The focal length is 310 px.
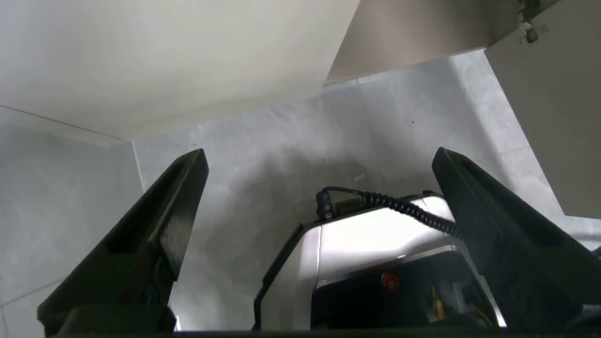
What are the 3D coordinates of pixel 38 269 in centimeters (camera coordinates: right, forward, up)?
(-32.9, 38.4, -12.5)

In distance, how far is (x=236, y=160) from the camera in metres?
0.71

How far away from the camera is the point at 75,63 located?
0.26m

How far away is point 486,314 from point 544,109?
393 mm

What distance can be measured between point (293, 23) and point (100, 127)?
1.046 ft

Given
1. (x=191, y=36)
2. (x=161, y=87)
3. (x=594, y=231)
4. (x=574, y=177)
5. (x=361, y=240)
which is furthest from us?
(x=594, y=231)

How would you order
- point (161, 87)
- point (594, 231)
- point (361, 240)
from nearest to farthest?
point (161, 87) < point (361, 240) < point (594, 231)

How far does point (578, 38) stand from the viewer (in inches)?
18.72

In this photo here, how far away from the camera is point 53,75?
10.70 inches

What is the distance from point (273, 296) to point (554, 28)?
25.08 inches

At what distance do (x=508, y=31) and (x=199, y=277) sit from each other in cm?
81.5

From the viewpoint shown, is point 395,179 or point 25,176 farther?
point 395,179

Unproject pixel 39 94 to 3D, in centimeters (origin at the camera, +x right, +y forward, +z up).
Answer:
(-25.4, 29.8, 7.5)

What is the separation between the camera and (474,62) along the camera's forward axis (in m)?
0.79

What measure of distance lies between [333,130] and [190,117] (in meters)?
0.35

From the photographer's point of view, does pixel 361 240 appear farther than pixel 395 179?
No

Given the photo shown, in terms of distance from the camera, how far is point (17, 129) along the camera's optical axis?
36.2cm

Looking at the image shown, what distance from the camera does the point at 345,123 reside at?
29.23 inches

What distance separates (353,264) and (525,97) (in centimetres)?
47.6

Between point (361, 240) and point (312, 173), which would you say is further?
point (312, 173)

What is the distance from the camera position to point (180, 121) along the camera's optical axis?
0.51m

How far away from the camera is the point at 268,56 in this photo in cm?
37.1

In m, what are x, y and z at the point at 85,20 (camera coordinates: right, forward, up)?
(-0.152, 0.217, 0.108)
